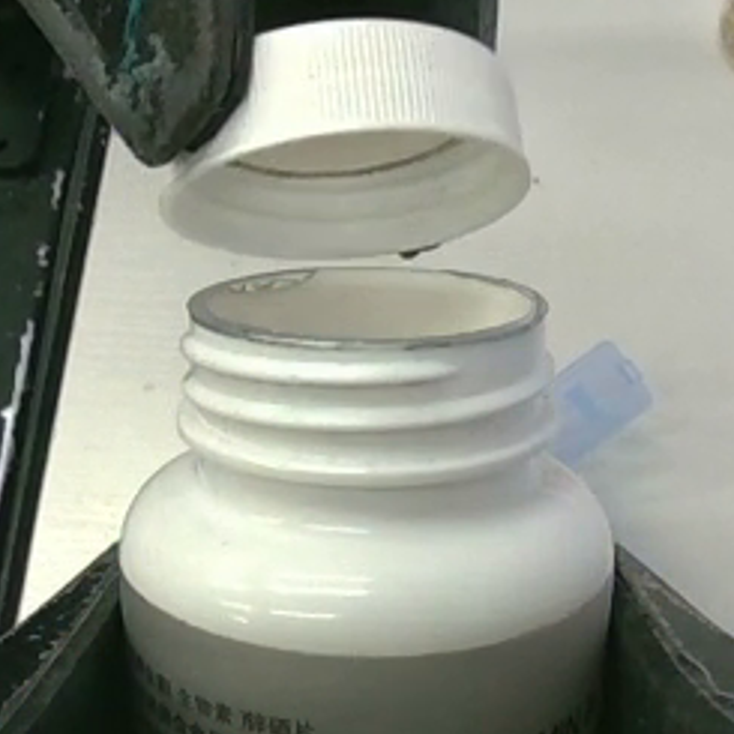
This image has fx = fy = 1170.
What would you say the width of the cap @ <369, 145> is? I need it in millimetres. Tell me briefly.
In reality, the cap @ <369, 145> is 31 mm wide.

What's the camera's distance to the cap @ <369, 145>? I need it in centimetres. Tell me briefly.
The cap @ <369, 145> appears at a camera distance of 11.2 cm.

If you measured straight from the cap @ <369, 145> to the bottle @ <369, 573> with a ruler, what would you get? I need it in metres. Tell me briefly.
A string stretched from the cap @ <369, 145> to the bottle @ <369, 573> would measure 0.042 m.

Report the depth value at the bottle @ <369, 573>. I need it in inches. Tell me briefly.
The range from the camera to the bottle @ <369, 573> is 3.9 in.

